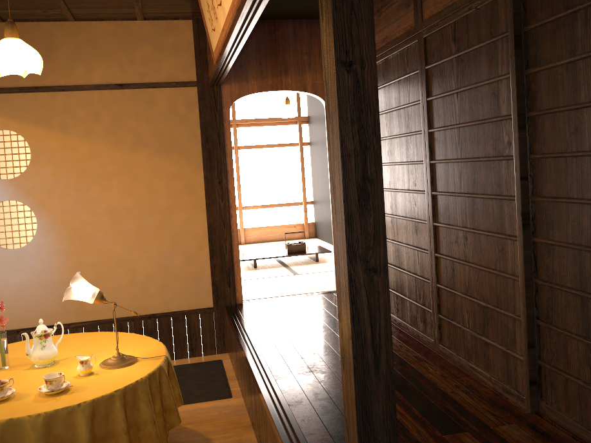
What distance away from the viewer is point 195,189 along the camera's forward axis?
5137 millimetres

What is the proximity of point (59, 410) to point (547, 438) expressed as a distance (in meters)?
2.10

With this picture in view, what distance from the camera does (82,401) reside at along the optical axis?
8.37ft

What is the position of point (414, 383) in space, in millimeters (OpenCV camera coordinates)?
(650, 888, 3176)

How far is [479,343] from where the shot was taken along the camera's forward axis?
3173 millimetres

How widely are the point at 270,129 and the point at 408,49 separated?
10.2 m

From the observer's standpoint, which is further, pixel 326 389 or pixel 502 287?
pixel 326 389

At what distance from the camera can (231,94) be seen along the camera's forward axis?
16.9 ft

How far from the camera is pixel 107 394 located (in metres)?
2.62

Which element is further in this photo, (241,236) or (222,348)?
(241,236)

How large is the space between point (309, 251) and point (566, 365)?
5067mm

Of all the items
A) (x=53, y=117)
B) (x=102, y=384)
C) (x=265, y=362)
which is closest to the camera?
(x=102, y=384)

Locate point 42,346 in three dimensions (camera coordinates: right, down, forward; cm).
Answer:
(-133, 66, 303)

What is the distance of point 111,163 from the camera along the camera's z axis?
195 inches

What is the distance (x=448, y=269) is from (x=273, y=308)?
6.58ft

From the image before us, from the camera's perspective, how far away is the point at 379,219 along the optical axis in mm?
1401

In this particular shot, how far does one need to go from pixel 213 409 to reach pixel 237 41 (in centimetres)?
251

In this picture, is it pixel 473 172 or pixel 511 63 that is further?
pixel 473 172

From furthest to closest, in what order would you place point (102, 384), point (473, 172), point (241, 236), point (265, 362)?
point (241, 236)
point (265, 362)
point (473, 172)
point (102, 384)

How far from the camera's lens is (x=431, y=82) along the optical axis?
11.3 feet

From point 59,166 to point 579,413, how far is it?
13.9 feet

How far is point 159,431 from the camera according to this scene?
2.90m

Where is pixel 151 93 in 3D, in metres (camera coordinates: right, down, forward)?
(-1.27, -1.13, 4.98)
